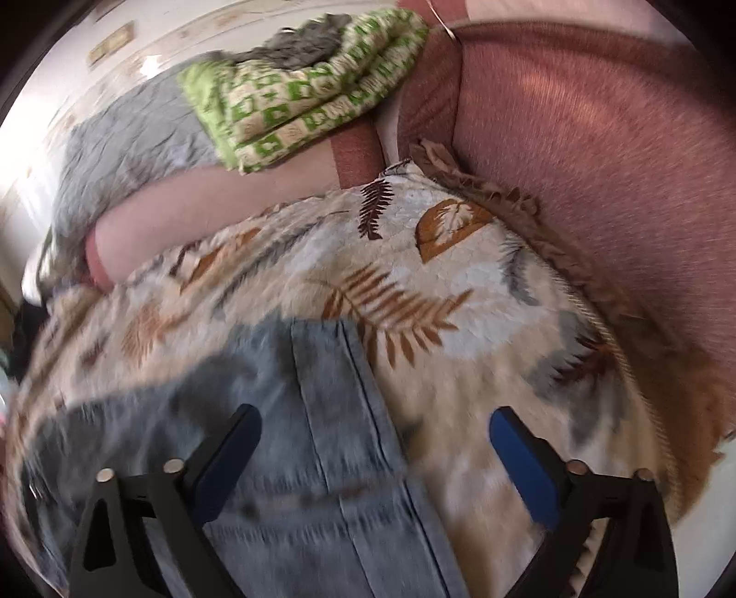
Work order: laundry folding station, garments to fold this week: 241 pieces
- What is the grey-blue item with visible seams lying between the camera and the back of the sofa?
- It is a pair of denim pants.
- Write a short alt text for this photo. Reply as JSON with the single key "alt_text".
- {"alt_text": "Denim pants lying on a leaf-patterned cover on a pink sofa, with a gripper's two fingers in the foreground"}
- Who's farther from the camera here, point 484,104 or point 581,439? Reply in plain English.
- Probably point 484,104.
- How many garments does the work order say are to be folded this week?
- 241 pieces
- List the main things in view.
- Denim pants, leaf-print cover, pink sofa, green and white cloth, grey cloth, gripper fingers
- How much more depth does the green checked blanket located at 295,88 have than the pants located at 285,414? (in millimetres) Reply in plain English.
- That's about 108 mm.
